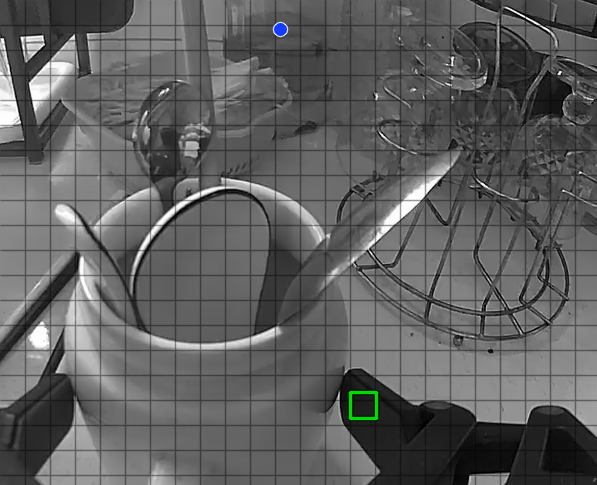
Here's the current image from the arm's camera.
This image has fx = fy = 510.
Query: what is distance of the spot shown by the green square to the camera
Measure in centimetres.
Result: 11.7 cm.
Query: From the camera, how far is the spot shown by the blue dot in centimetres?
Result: 39.1 cm.
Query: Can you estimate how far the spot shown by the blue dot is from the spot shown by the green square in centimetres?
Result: 34.5 cm.
